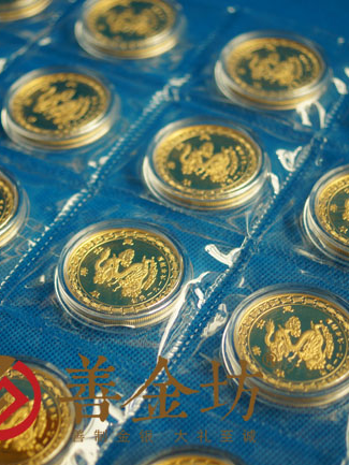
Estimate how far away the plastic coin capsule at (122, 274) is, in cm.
28.5
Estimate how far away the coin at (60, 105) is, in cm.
35.0
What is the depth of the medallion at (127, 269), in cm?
28.5
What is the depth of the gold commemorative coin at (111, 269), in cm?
28.5
